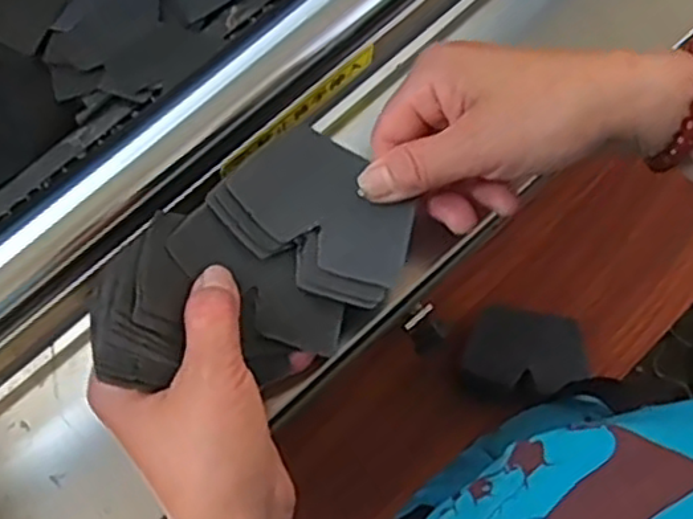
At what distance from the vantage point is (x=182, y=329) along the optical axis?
0.33 metres

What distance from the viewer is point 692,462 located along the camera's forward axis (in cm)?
25.9

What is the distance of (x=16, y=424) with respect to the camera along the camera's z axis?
1.264 ft

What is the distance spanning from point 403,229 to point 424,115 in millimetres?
51

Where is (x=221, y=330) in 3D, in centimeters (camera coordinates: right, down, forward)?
(-4.9, 2.8, 32.4)

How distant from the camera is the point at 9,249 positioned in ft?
1.23

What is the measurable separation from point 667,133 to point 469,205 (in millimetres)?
88

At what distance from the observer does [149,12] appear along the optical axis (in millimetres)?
517

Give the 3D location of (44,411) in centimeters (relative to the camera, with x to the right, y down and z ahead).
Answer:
(-14.5, 7.3, 38.9)

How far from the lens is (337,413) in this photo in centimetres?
63.1

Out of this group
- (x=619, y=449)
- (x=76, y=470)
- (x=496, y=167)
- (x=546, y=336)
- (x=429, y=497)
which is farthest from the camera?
(x=546, y=336)

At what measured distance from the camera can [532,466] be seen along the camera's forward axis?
1.099 ft

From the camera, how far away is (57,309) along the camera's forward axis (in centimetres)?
39.9

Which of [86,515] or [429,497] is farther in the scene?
[429,497]

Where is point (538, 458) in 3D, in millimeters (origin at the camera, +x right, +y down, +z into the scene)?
(77, 80, 336)

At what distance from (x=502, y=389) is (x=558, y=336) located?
2.07 inches

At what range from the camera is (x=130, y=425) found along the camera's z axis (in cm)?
31.9

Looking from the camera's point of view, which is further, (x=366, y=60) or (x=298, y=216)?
(x=366, y=60)

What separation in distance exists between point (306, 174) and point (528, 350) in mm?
259

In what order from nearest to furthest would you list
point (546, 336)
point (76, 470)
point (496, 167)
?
point (496, 167)
point (76, 470)
point (546, 336)

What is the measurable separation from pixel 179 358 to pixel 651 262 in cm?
40.1

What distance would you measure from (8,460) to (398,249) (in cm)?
20.8
